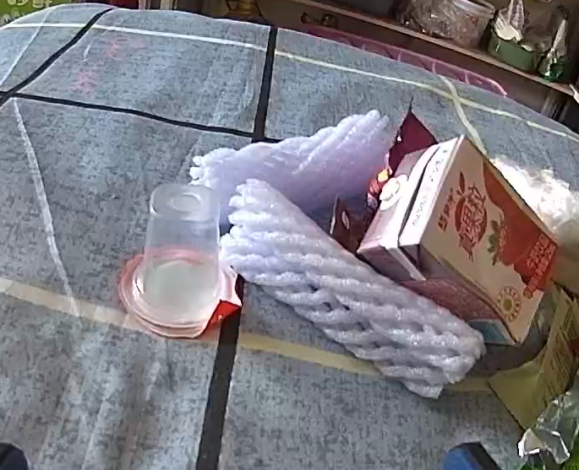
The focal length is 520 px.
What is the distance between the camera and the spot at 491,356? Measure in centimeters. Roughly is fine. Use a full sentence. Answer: Measured from the camera, the spot at 491,356 is 21cm away.
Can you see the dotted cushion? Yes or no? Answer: no
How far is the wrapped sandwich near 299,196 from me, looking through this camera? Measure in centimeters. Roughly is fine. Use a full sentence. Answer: I can't find the wrapped sandwich in this picture.
